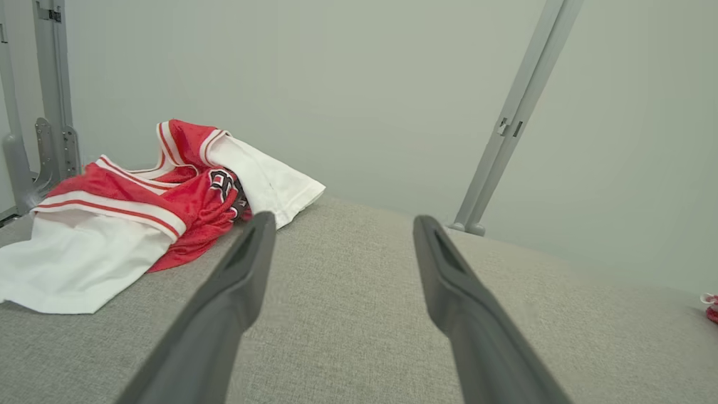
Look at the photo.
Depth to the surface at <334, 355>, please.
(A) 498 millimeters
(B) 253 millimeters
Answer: B
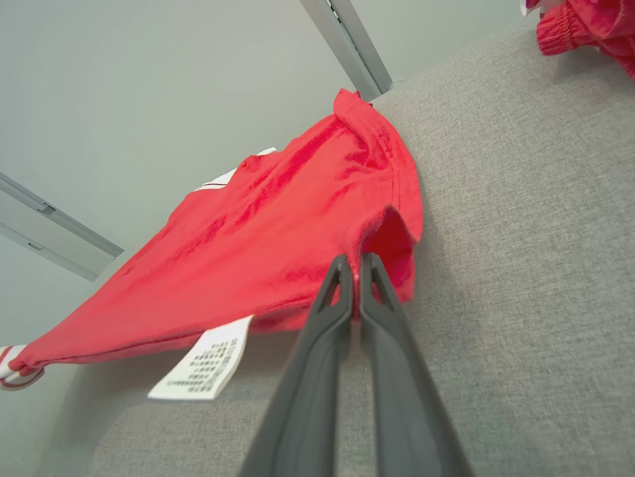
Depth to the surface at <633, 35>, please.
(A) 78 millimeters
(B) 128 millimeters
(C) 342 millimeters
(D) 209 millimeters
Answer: B
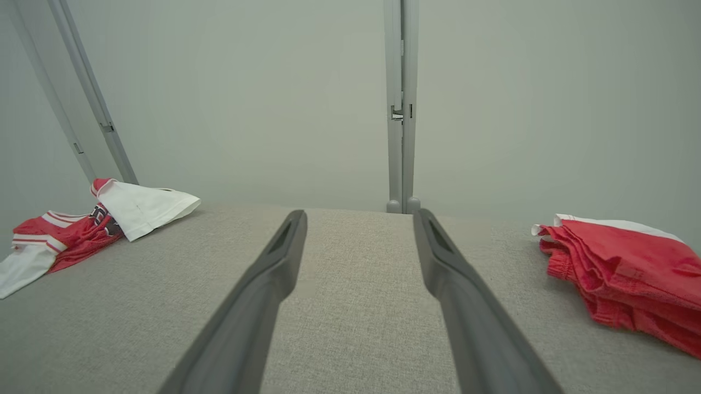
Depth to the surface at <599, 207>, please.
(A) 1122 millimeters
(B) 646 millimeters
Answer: B
